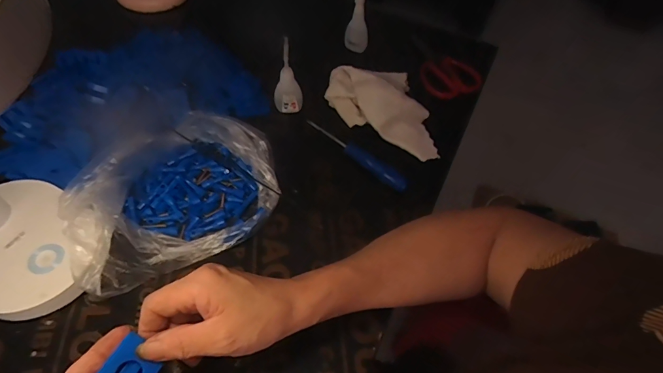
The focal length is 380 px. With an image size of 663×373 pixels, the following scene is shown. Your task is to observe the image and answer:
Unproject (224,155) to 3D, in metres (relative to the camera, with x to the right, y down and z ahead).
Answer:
(-0.122, -0.036, 0.439)

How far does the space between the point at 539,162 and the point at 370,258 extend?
2.710 feet

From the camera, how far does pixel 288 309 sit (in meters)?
0.285

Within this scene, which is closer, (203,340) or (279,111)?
(203,340)

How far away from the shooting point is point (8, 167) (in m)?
0.415

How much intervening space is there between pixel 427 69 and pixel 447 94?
5.1cm

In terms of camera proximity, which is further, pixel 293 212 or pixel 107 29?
pixel 107 29

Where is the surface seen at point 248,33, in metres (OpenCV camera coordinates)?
(-0.178, -0.329, 0.824)

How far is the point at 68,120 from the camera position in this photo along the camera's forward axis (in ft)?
1.506

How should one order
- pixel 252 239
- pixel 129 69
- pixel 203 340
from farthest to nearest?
1. pixel 129 69
2. pixel 252 239
3. pixel 203 340

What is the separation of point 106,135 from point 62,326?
22.2 centimetres

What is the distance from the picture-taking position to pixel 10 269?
34.6 cm

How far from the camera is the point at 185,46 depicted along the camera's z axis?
0.535 meters

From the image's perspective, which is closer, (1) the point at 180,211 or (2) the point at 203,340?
(2) the point at 203,340

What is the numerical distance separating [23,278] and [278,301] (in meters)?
0.243

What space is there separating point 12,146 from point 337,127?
0.375 metres

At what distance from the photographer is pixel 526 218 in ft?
1.174

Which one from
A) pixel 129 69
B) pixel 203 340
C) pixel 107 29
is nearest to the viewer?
pixel 203 340

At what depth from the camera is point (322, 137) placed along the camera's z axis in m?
0.476

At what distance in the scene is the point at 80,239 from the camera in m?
0.358

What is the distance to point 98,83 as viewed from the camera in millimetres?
479

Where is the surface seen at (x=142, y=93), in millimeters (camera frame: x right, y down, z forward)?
(-243, -120, 492)

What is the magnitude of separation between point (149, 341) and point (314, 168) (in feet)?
0.827
